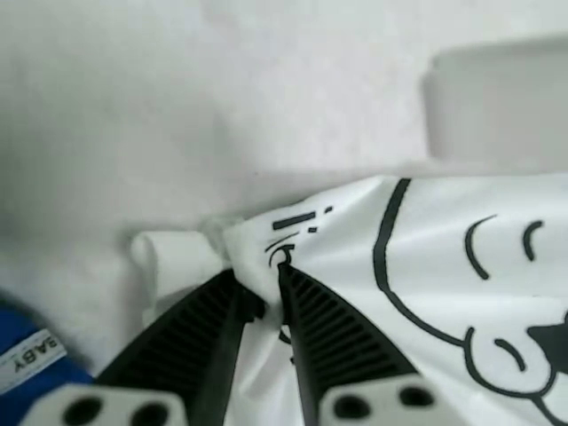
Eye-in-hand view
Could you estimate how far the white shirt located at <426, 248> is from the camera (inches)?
Around 5.5 inches.
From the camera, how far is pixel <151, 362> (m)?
Around 0.088 metres.
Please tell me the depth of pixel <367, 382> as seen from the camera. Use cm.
Around 8.5 centimetres.
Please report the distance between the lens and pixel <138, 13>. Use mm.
Around 122 millimetres.
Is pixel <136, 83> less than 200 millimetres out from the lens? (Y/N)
Y.
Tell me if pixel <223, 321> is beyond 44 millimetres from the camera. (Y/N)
Y.
